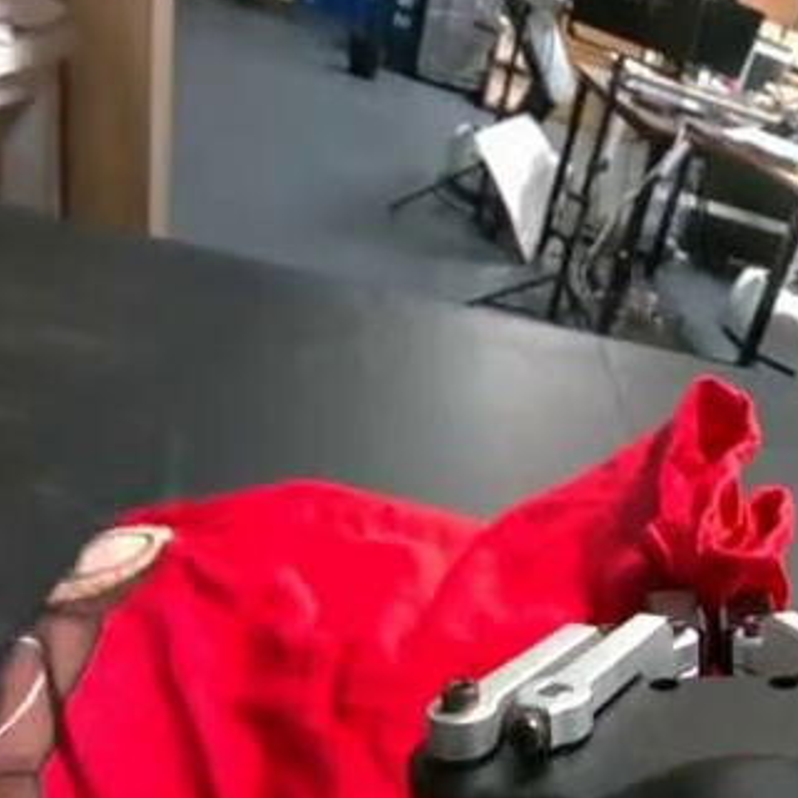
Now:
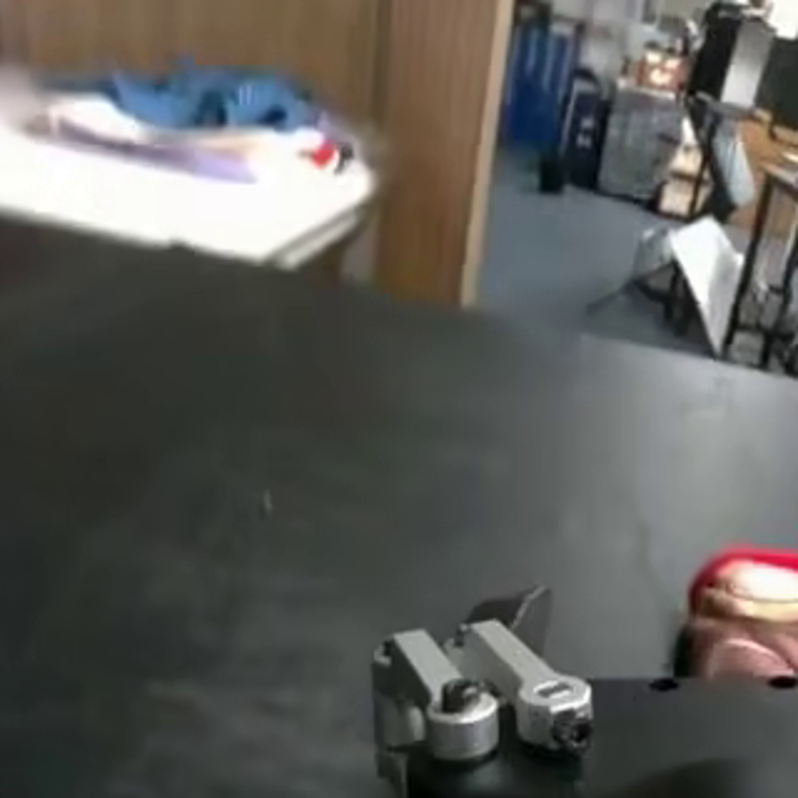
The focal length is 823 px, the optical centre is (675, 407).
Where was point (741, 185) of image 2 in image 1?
[560, 82]
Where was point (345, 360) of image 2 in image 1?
out of view
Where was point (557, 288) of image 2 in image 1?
[357, 182]
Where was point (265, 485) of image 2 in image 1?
out of view
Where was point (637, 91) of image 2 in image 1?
out of view
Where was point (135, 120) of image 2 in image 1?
out of view
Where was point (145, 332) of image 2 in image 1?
out of view
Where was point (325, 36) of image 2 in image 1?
out of view
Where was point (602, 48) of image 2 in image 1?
out of view
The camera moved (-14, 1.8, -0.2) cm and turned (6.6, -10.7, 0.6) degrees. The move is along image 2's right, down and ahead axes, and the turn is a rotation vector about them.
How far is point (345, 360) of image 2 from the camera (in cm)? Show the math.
Match in image 1: out of view, so can't triangulate
Estimated depth ≈ 46.2 cm
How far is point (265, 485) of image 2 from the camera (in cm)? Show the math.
Match in image 1: out of view, so can't triangulate
Estimated depth ≈ 33.5 cm
